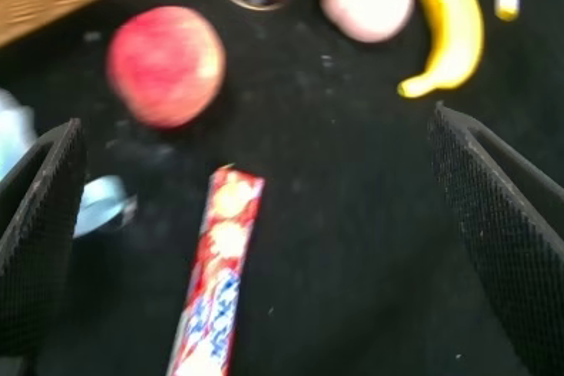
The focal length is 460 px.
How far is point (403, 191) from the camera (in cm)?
34.3
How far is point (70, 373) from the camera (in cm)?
24.8
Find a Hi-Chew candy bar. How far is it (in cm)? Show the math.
Location: (197, 368)
Edges: (191, 277), (238, 287)
Size in pixels = sqrt((238 - 191)**2 + (287 - 277)**2) = 48 px
Actual size ~ 2.8 cm
Distance from the camera = focal length * actual size / size in pixels = 460 * 2.8 / 48 = 26.8 cm
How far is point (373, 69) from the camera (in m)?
0.372
